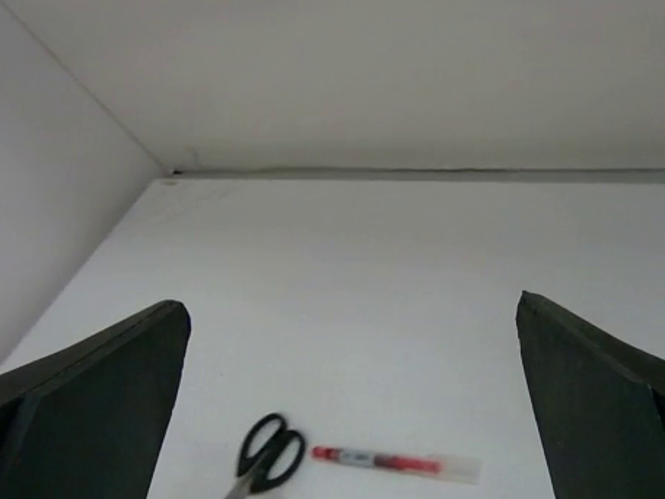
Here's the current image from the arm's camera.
Find the depth of the spot at pixel 540,368.
Answer:
Roughly 5.0 inches.
Distance of the red pen seen at 391,464 relative to the scissors seen at 254,473?
Answer:
Roughly 4.9 inches.
What's nearer the camera in this picture, the red pen seen at 391,464 or the spot at pixel 309,352?
Answer:
The red pen seen at 391,464.
Camera distance of the spot at pixel 645,143?
Answer:
Roughly 19.4 inches.
Distance from the spot at pixel 309,352 to the spot at pixel 13,213?
Answer:
Roughly 21.2 inches.
